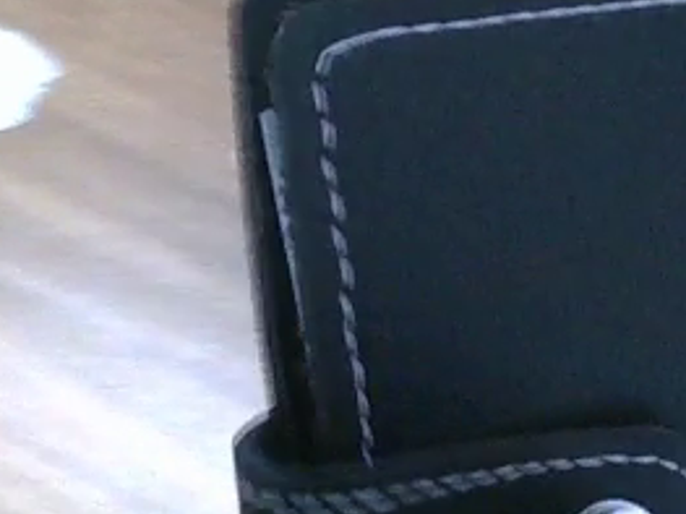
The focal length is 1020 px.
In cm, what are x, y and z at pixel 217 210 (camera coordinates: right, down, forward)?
(-1.7, -0.6, 14.0)

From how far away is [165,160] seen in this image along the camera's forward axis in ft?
0.460

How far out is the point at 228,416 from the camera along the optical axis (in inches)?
5.69

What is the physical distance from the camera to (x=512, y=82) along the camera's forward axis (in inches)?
4.00

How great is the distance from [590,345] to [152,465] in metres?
0.072

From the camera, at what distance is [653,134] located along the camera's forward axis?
0.339 feet

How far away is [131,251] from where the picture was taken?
14.3cm

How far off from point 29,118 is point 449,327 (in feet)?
0.240

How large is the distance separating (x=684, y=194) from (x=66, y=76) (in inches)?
3.30

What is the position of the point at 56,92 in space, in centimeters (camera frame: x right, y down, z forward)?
(-3.9, -2.3, 14.1)

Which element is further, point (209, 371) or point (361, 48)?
point (209, 371)

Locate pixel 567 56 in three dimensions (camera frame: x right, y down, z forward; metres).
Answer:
(0.023, -0.021, 0.103)

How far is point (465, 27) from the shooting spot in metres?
0.101

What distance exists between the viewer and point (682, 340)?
104 millimetres

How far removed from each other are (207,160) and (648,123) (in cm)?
6.1

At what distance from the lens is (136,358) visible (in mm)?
145

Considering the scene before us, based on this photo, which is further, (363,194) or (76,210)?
(76,210)

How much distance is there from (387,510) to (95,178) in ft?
0.233

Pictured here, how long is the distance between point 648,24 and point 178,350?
77 millimetres

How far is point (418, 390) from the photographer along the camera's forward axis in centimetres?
9.9
